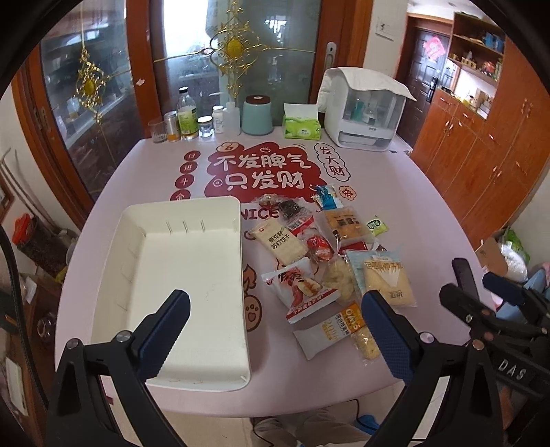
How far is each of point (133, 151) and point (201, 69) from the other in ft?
1.339

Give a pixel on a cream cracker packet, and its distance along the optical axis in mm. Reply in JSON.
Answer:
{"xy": [280, 240], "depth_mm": 414}

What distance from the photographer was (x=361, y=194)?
538mm

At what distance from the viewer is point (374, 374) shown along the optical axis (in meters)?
0.269

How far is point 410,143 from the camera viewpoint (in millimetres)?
2432

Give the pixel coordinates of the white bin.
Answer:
(179, 285)

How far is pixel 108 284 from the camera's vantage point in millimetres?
270

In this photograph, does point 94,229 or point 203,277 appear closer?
point 203,277

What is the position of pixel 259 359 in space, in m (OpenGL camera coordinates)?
(-0.023, -0.197, -0.290)

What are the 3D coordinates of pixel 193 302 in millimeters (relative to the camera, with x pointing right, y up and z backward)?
(-141, -121, -338)

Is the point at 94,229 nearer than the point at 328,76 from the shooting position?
Yes

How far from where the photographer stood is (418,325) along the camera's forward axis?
0.320 meters

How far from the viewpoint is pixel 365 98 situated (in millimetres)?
549

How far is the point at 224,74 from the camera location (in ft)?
1.945

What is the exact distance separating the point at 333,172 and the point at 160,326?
1.989ft

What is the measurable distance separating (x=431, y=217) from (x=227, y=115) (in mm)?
745

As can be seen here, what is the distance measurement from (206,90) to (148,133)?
0.979 ft

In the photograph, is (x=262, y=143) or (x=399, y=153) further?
(x=399, y=153)

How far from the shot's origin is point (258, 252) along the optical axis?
0.411 metres

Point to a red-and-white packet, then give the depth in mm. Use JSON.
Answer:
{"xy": [303, 292], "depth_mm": 309}
